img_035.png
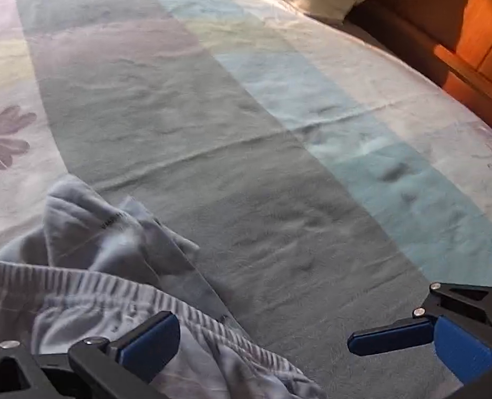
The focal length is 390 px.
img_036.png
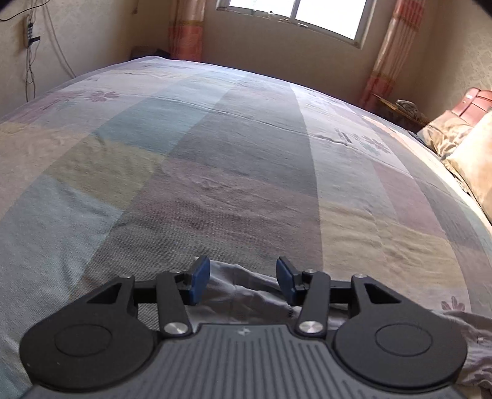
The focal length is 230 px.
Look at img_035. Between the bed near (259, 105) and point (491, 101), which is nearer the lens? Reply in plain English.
The bed near (259, 105) is closer.
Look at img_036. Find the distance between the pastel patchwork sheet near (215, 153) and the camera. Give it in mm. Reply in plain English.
Looks like 372 millimeters.
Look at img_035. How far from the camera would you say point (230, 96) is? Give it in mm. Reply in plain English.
Approximately 459 millimeters.
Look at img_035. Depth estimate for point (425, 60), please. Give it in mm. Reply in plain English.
Somewhere near 765 millimeters.
